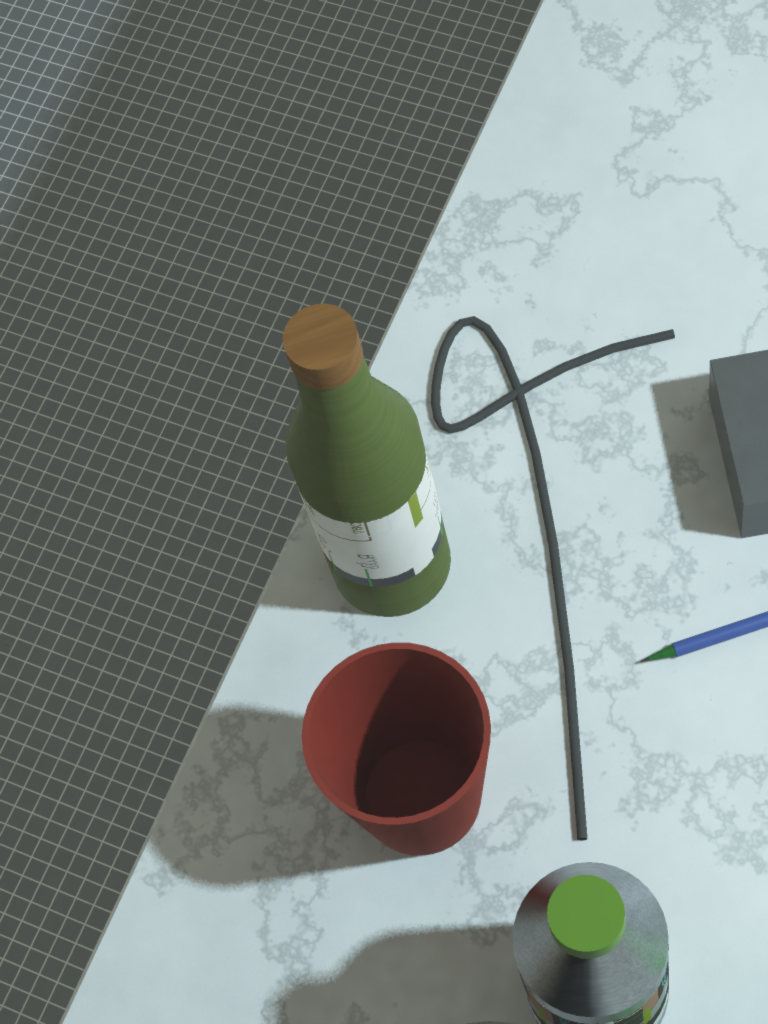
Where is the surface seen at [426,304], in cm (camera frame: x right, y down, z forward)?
(2.2, -10.9, 108.9)

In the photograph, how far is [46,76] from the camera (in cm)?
208.6

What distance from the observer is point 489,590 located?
3.340 feet

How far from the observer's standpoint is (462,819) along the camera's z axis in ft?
3.035

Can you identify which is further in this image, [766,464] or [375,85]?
[375,85]

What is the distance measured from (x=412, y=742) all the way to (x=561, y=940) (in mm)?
206

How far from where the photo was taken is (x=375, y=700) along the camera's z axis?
0.943 meters

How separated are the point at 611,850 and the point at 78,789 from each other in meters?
0.895

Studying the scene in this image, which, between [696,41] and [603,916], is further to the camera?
[696,41]

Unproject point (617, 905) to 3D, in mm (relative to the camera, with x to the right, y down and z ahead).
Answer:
(90, 152, 799)

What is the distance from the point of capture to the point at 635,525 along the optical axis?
102.3 centimetres

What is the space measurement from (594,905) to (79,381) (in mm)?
1224

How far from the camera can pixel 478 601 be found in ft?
3.335

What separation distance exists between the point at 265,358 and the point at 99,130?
0.320m

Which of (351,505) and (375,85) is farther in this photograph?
(375,85)

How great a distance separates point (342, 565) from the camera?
3.185ft

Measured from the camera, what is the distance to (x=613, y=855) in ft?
3.138

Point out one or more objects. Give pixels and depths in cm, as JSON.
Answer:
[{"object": "cup", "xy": [400, 745], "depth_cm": 98.7}]
